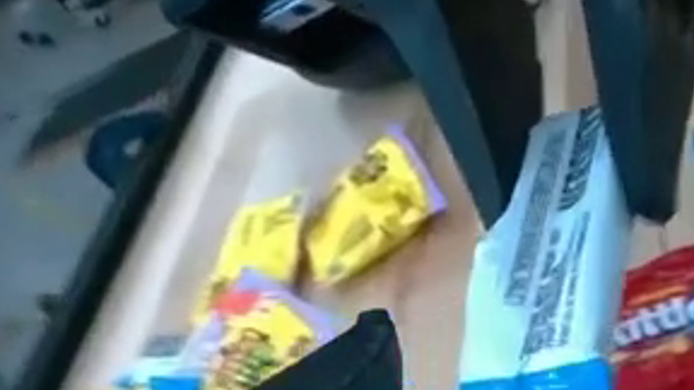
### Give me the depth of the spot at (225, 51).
27.2in.

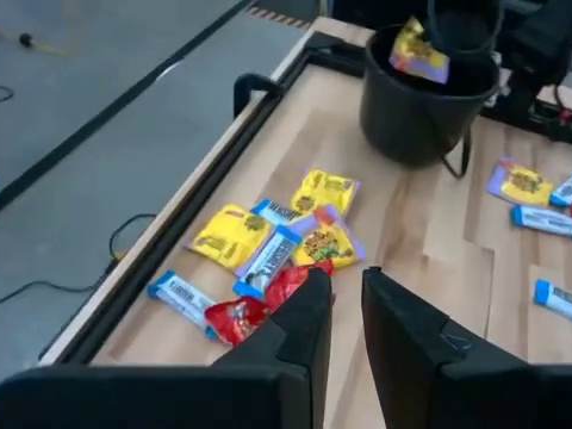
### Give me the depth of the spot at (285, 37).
93.5in.

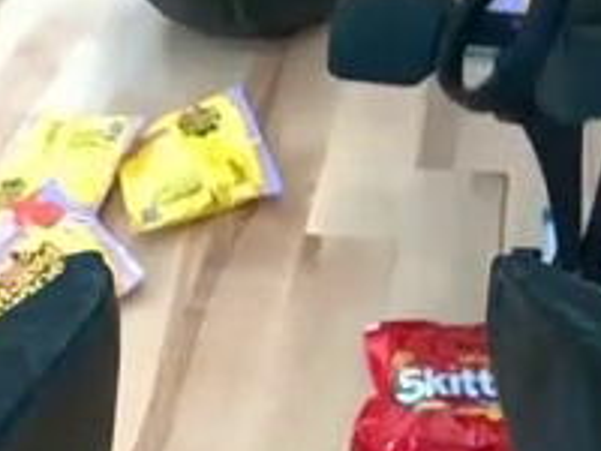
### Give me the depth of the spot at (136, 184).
18.6in.

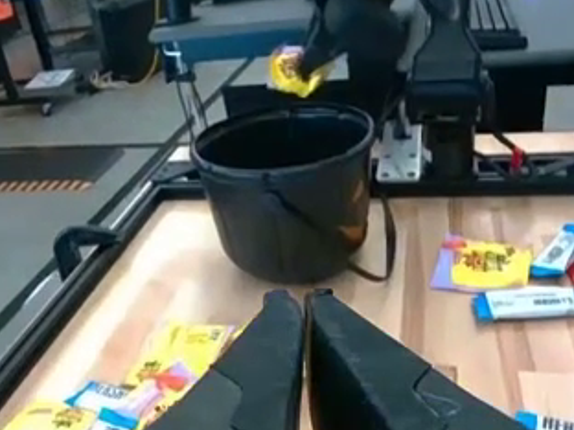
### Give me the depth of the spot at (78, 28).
199.4in.

